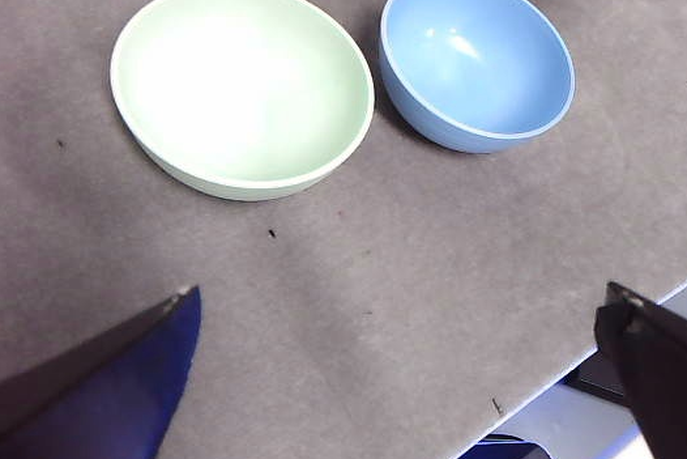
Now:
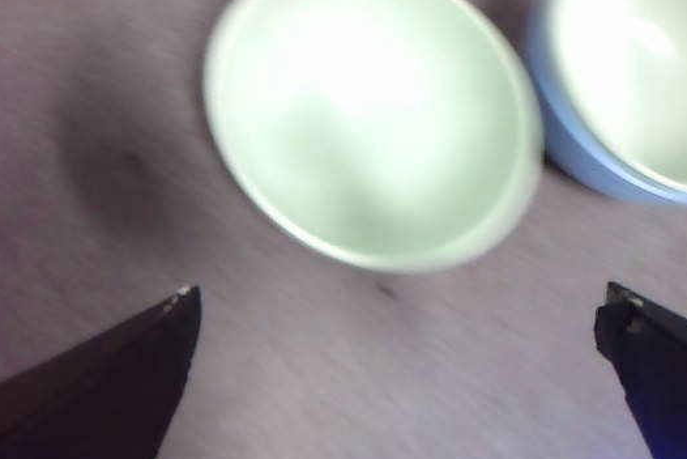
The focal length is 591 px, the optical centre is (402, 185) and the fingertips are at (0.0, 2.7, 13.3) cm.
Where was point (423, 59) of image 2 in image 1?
[296, 56]
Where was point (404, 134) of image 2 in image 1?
[284, 113]
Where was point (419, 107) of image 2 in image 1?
[295, 92]
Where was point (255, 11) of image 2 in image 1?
[148, 19]
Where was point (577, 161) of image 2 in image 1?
[419, 121]
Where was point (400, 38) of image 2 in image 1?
[276, 41]
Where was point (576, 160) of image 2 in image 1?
[419, 121]
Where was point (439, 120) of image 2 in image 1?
[310, 100]
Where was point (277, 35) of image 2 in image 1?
[171, 40]
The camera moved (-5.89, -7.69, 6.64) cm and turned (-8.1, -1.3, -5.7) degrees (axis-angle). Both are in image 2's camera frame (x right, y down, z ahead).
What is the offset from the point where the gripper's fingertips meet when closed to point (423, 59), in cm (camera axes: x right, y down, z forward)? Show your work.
In image 1: (296, 56)
Lens distortion: small
Corrected for the turn = (296, 56) rotated by (8.1, 1.3, 5.7) degrees = (324, -44)
Disparity in y = -44 - 59 = -103 px
Pixels from centre = -44 - 185 = -229 px
Depth = (focal length * move down - pixels from centre * move ahead) / disparity = (591 * (-7.69) - (-229) * 6.64) / (-103) = (-4544.79 - (-1520.56)) / (-103) = -3024.23 / (-103) = 29.4 cm
Right of the camera = (x - centre x) * depth / focal length = (423 - 402) * 29.4 / 591 = 1.0 cm
Down from the camera = (y - centre y) * depth / focal length = (59 - 185) * 29.4 / 591 = -6.3 cm
Offset = (right, down, depth) - fingertips = (1.0, -6.3, 29.4) - (0.0, 2.7, 13.3) = (1.0, -9.0, 16.1) cm
Between the fingers? no
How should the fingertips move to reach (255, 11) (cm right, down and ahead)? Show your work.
In image 1: (148, 19)
Lens distortion: small
Corrected for the turn = (148, 19) rotated by (8.1, 1.3, 5.7) degrees = (173, -99)
Disparity in y = -99 - 11 = -110 px
Pixels from centre = -99 - 185 = -284 px
Depth = (focal length * move down - pixels from centre * move ahead) / disparity = (591 * (-7.69) - (-284) * 6.64) / (-110) = (-4544.79 - (-1885.76)) / (-110) = -2659.03 / (-110) = 24.2 cm
Right of the camera = (x - centre x) * depth / focal length = (255 - 402) * 24.2 / 591 = -6.0 cm
Down from the camera = (y - centre y) * depth / focal length = (11 - 185) * 24.2 / 591 = -7.1 cm
Offset = (right, down, depth) - fingertips = (-6.0, -7.1, 24.2) - (0.0, 2.7, 13.3) = (-6.0, -9.8, 10.9) cm
Between the fingers? no
